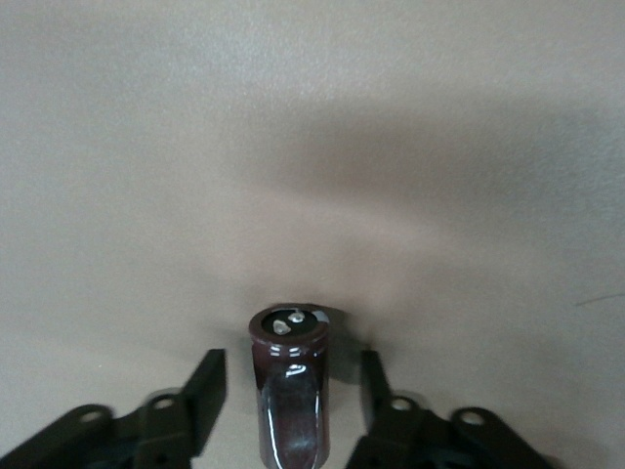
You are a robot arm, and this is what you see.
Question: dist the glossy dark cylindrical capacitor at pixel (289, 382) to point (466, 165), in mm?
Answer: 97 mm

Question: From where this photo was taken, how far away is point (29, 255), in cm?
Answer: 17.2 cm

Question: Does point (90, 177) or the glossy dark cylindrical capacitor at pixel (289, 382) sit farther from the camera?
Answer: Point (90, 177)

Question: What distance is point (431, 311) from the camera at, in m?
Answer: 0.145 m

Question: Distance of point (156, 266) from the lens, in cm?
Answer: 16.2 cm

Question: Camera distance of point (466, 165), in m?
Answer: 0.128 m

